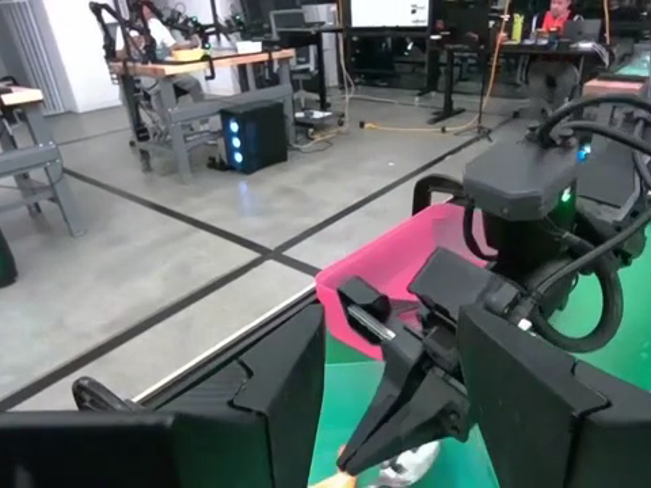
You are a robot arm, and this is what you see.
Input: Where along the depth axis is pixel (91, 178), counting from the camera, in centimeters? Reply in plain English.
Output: From the lens, pixel (91, 178) is about 335 centimeters away.
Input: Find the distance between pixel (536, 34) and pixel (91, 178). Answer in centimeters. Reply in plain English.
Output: From pixel (536, 34) to pixel (91, 178) it is 361 centimeters.
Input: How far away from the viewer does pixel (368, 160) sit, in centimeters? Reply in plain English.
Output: Measured from the camera, pixel (368, 160) is 333 centimeters away.
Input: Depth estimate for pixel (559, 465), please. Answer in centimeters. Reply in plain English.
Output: From the viewpoint of this photo, pixel (559, 465) is 6 centimeters away.
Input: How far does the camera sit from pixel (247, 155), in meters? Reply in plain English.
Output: In this image, the depth of pixel (247, 155) is roughly 3.19 meters.
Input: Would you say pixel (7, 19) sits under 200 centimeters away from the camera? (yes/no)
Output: no
